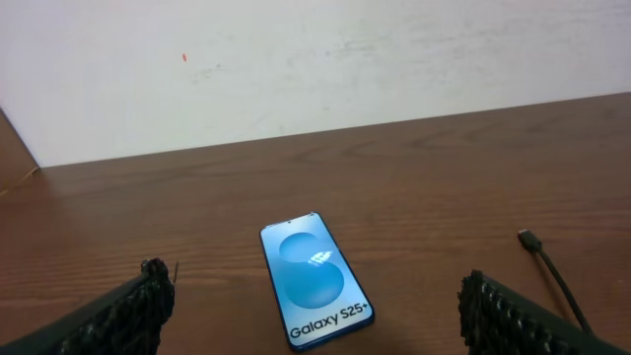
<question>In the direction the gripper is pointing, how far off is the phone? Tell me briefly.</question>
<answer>126 mm in the pointing direction.</answer>
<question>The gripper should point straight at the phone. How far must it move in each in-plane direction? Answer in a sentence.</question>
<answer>Correction is 7 mm to the right and 146 mm down.</answer>
